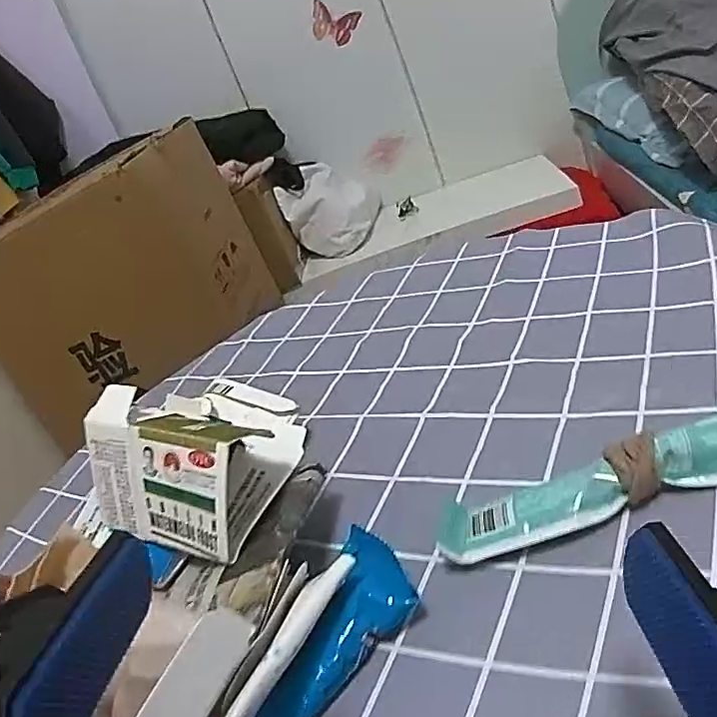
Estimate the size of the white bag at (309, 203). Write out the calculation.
Physical size ≈ 23.4 cm
Edges: (277, 187), (368, 234)
Size in the image = √((368 - 277)² + (234 - 187)²) = 102 px
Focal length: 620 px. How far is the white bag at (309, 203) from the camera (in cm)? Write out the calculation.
Depth = focal length × physical size / size in the image = 620 × 23.4 / 102 = 142.2 cm
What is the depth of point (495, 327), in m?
0.330
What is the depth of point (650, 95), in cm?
108.9
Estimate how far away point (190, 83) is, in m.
1.384
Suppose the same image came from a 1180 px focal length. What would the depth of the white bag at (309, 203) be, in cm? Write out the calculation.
Depth = focal length × physical size / size in the image = 1180 × 23.4 / 102 = 270.7 cm
